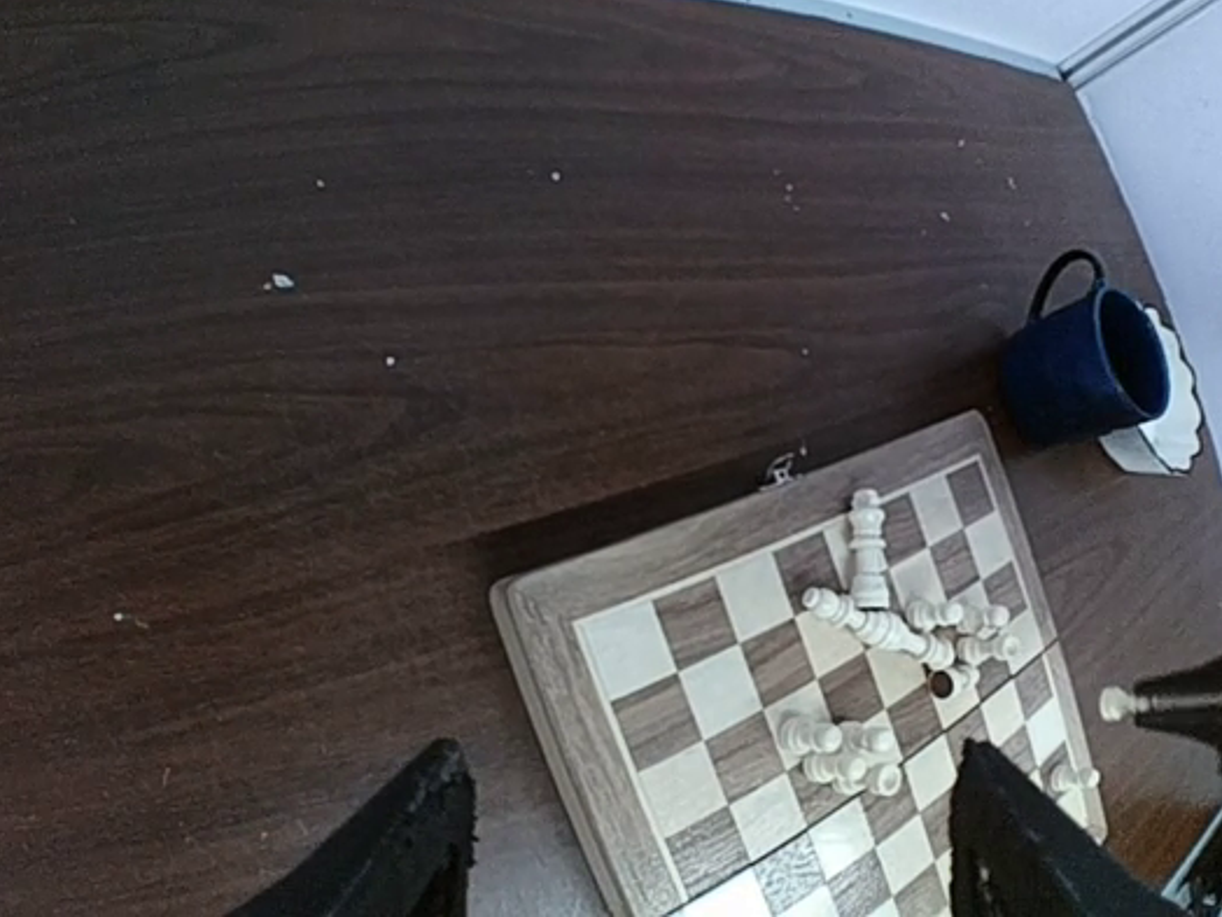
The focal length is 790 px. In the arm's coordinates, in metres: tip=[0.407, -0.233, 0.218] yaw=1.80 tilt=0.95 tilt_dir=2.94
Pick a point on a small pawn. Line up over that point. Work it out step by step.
Small pawn: at (803, 736)
Where the gripper would land: (426, 720)
Error right in the image ≈ 0.149 m
Error up in the image ≈ -0.003 m
Image right, in the arm's axes = (cos(yaw), sin(yaw)) = (cos(1.80), sin(1.80)) = (-0.227, 0.974)
Image up, in the arm's axes = (-sin(yaw), cos(yaw)) = (-0.974, -0.227)
Move = error right * image right + error up * image up = 0.149 * (-0.227, 0.974) + (-0.003) * (-0.974, -0.227) = (-0.031, 0.146) m
Goal = tip + move = (0.407, -0.233) + (-0.031, 0.146) = (0.376, -0.087) m
Distance to move = sqrt((-0.031)^2 + 0.146^2) = 0.149 m
Lined up before moving (within 0.02 m)? 0.149 >= 0.02, so no
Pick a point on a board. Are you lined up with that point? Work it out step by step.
Board: at (668, 647)
Where the gripper would land: (426, 720)
Error right in the image ≈ 0.087 m
Error up in the image ≈ 0.033 m
Image right, in the arm's axes = (cos(yaw), sin(yaw)) = (cos(1.80), sin(1.80)) = (-0.227, 0.974)
Image up, in the arm's axes = (-sin(yaw), cos(yaw)) = (-0.974, -0.227)
Move = error right * image right + error up * image up = 0.087 * (-0.227, 0.974) + 0.033 * (-0.974, -0.227) = (-0.052, 0.077) m
Goal = tip + move = (0.407, -0.233) + (-0.052, 0.077) = (0.355, -0.156) m
Distance to move = sqrt((-0.052)^2 + 0.077^2) = 0.093 m
Lined up (within 0.02 m)? 0.093 >= 0.02, so no
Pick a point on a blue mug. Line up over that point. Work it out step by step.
Blue mug: at (1087, 367)
Where the gripper would land: (426, 720)
Error right in the image ≈ 0.332 m
Error up in the image ≈ 0.190 m
Image right, in the arm's axes = (cos(yaw), sin(yaw)) = (cos(1.80), sin(1.80)) = (-0.227, 0.974)
Image up, in the arm's axes = (-sin(yaw), cos(yaw)) = (-0.974, -0.227)
Move = error right * image right + error up * image up = 0.332 * (-0.227, 0.974) + 0.190 * (-0.974, -0.227) = (-0.260, 0.280) m
Goal = tip + move = (0.407, -0.233) + (-0.260, 0.280) = (0.147, 0.047) m
Distance to move = sqrt((-0.260)^2 + 0.280^2) = 0.382 m
Lined up before moving (within 0.02 m)? 0.382 >= 0.02, so no
